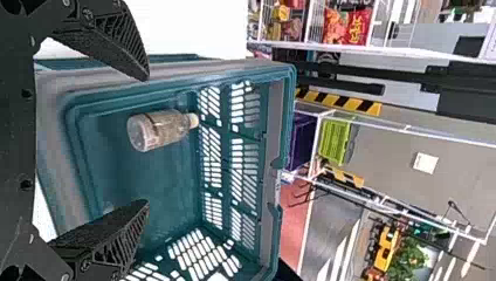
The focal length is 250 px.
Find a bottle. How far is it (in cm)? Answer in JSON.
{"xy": [160, 128], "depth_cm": 44.5}
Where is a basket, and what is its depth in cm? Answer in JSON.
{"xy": [281, 123], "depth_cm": 41.1}
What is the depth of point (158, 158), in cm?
52.9
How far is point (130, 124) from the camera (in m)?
0.445
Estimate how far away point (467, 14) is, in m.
6.601
